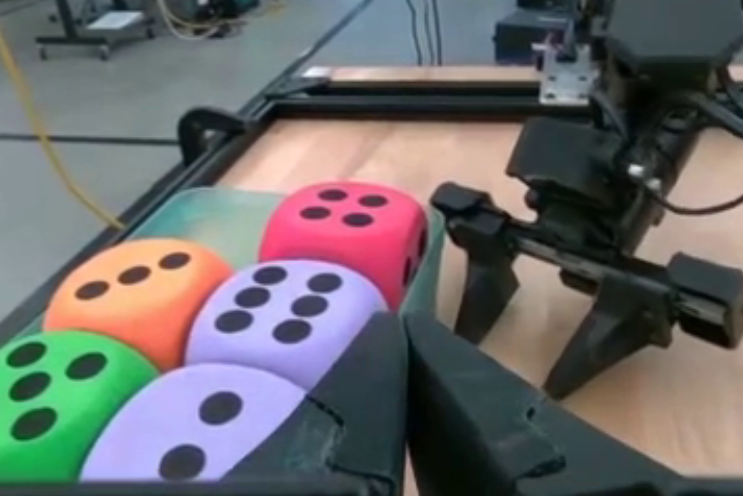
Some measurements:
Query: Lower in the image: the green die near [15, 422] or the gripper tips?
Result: the green die near [15, 422]
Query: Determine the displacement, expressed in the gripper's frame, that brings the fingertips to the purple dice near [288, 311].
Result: left 3.4 cm; down 8.8 cm; forward 17.6 cm
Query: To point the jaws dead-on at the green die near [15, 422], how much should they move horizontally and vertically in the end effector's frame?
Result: left 13.6 cm; down 10.7 cm
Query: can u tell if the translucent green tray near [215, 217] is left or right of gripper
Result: left
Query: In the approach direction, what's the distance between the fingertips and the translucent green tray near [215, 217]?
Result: 31.0 cm
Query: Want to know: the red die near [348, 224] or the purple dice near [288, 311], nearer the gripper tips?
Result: the purple dice
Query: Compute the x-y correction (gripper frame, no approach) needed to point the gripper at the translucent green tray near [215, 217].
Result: left 9.0 cm; down 9.2 cm
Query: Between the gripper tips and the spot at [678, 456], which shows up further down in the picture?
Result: the spot at [678, 456]
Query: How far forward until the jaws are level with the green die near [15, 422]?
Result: 12.0 cm
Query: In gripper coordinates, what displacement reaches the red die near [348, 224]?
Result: left 0.6 cm; down 7.1 cm; forward 24.2 cm
